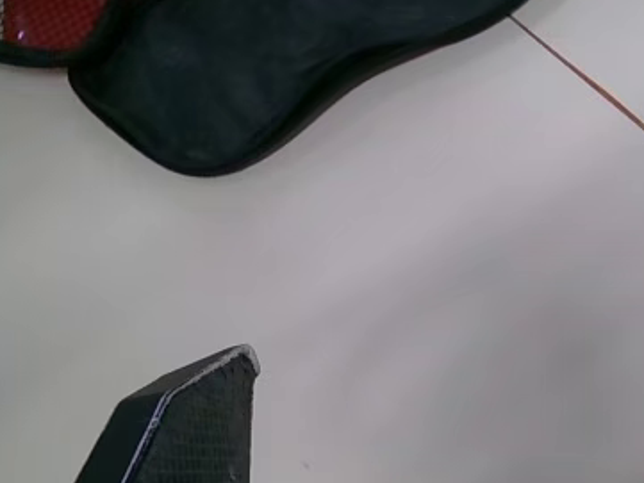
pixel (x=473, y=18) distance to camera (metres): 0.335
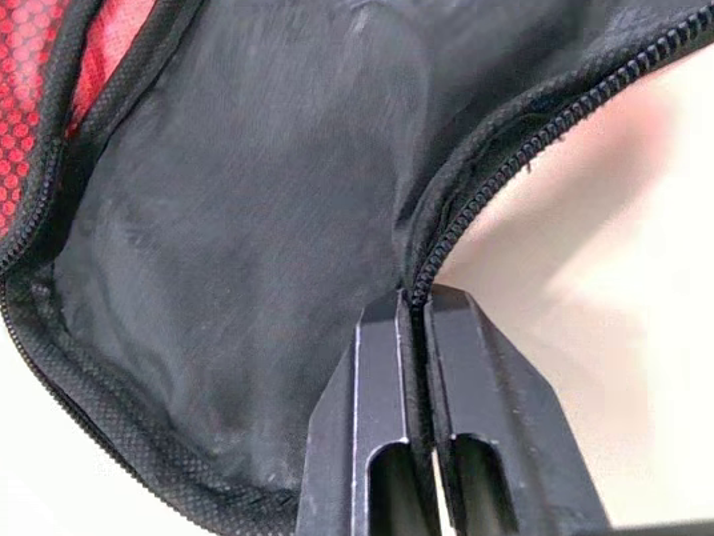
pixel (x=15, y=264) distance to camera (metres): 0.133
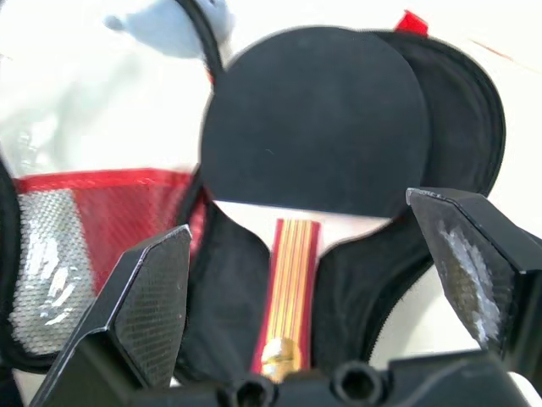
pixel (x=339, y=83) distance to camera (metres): 0.221
